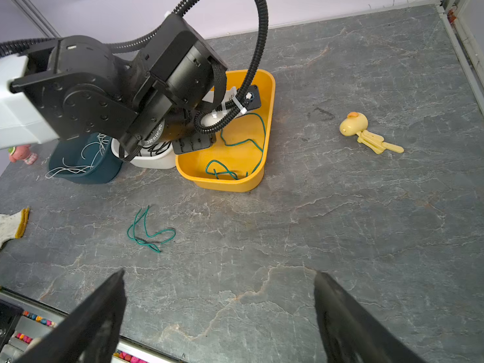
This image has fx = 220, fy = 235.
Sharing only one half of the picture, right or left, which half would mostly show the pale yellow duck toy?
right
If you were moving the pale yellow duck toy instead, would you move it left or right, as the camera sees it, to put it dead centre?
left
